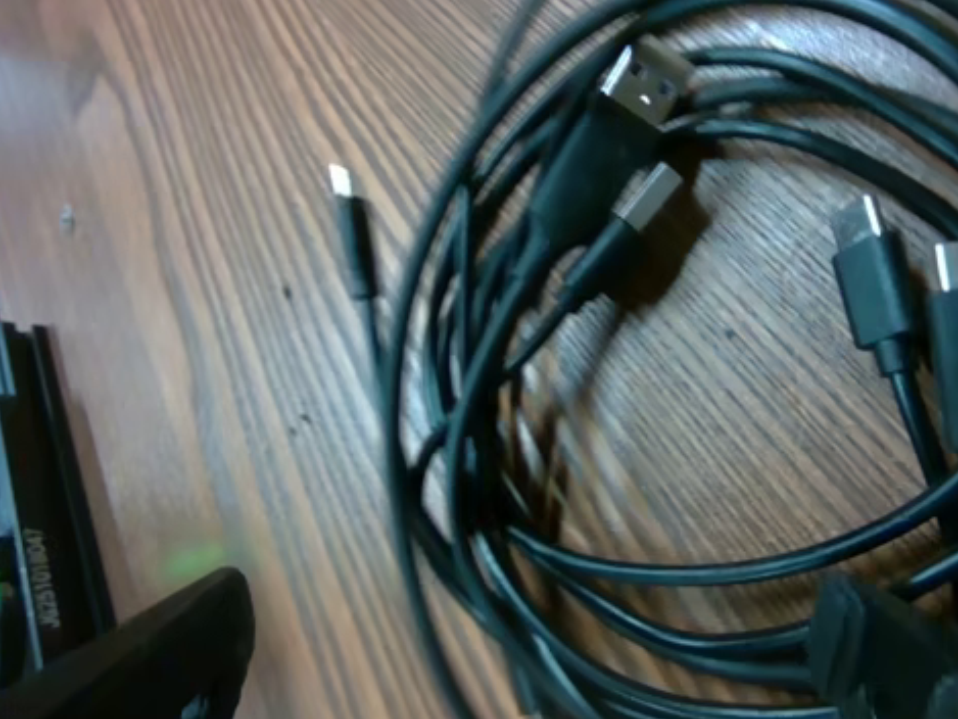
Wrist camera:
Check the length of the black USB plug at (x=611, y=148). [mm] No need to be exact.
43 millimeters

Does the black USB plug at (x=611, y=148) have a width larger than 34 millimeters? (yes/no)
no

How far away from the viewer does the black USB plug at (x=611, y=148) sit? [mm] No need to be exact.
122 millimeters

